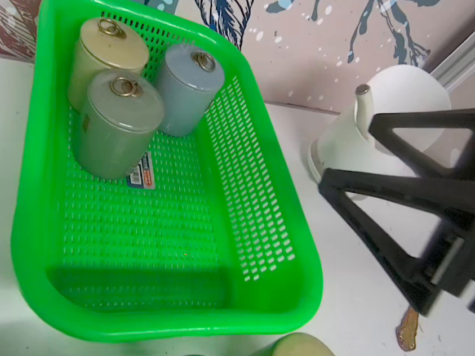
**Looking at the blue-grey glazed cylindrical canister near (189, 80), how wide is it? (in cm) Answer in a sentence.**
The true width of the blue-grey glazed cylindrical canister near (189, 80) is 7.2cm.

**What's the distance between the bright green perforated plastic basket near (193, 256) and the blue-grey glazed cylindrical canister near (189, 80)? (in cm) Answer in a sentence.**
Taking depth into account, the bright green perforated plastic basket near (193, 256) and the blue-grey glazed cylindrical canister near (189, 80) are 18.8cm apart.

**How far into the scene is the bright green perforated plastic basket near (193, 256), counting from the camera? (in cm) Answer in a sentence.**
The estimated depth of the bright green perforated plastic basket near (193, 256) from the camera is 41.4cm.

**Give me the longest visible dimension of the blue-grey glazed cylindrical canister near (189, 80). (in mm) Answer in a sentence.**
The actual length of the blue-grey glazed cylindrical canister near (189, 80) is close to 107mm.

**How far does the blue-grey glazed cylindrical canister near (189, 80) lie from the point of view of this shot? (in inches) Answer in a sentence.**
The range from the camera to the blue-grey glazed cylindrical canister near (189, 80) is 17.5in.

